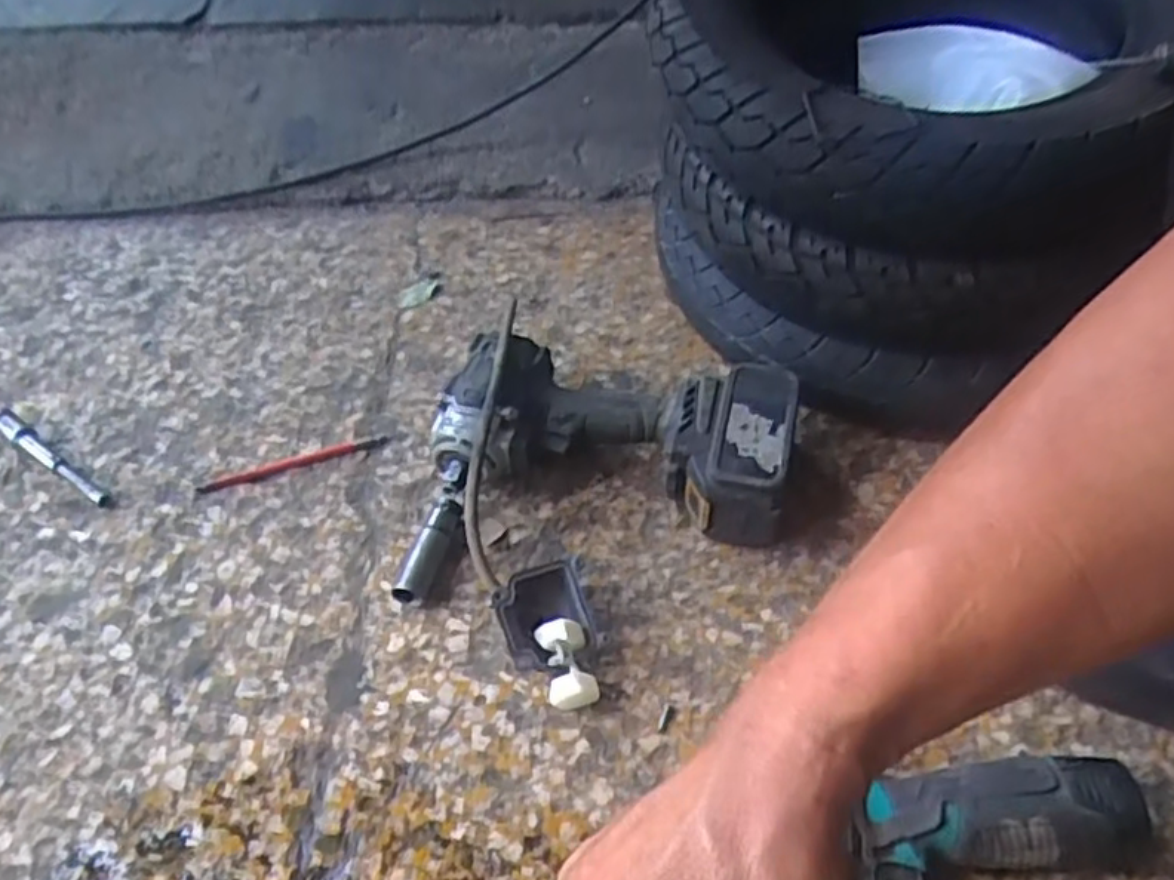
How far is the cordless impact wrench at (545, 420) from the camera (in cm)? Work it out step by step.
Opposite edges: (429, 446), (795, 446)
Actual size across the line of sight ≈ 25.5 cm
Size in the image = 795 − 429 = 366 px
Focal length ≈ 890 px
Depth = focal length × actual size / size in the image = 890 × 25.5 / 366 = 62.0 cm
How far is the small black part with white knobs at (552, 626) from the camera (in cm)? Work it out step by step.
Opposite edges: (529, 569), (576, 710)
Actual size across the line of sight ≈ 9.4 cm
Size in the image = √((576 − 529)² + (710 − 569)²) = 149 px
Depth = focal length × actual size / size in the image = 890 × 9.4 / 149 = 56.1 cm
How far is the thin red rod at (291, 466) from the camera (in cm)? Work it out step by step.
Opposite edges: (194, 492), (388, 437)
Actual size across the line of sight ≈ 15.5 cm
Size in the image = √((388 − 194)² + (492 − 437)²) = 202 px
Depth = focal length × actual size / size in the image = 890 × 15.5 / 202 = 68.3 cm
